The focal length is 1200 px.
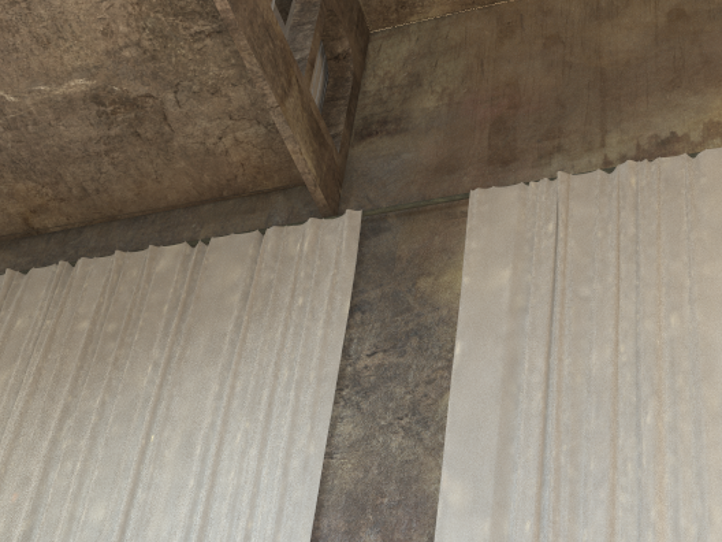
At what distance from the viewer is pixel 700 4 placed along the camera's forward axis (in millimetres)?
11312

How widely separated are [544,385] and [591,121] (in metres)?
3.07

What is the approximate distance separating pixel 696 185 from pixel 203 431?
14.3 ft

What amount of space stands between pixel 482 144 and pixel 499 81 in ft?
2.82

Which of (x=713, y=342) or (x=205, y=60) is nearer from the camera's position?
(x=713, y=342)

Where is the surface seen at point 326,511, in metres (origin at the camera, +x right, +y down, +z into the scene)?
(-0.26, 1.77, 8.76)

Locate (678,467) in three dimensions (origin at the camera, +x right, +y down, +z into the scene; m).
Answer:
(2.10, 1.29, 7.80)

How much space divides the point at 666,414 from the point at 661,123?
318cm

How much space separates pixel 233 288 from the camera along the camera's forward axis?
10604mm

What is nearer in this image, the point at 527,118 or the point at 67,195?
the point at 527,118

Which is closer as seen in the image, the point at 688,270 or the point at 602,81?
the point at 688,270

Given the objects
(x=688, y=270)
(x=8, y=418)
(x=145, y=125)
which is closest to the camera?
(x=688, y=270)

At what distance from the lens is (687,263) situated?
903 cm

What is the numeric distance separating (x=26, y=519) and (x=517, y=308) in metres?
4.23

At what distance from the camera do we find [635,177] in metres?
9.80

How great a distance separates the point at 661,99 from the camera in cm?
1061

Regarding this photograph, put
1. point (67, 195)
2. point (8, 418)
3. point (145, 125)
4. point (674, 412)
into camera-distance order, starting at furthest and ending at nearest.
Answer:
1. point (67, 195)
2. point (145, 125)
3. point (8, 418)
4. point (674, 412)

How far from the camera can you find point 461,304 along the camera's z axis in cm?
951

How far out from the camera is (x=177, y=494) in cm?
915

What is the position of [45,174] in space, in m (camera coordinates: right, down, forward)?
(-3.02, -0.90, 11.81)

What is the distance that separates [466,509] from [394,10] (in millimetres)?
6193

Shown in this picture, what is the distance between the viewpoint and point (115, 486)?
9.45 metres

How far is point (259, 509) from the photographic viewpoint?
8.80 m
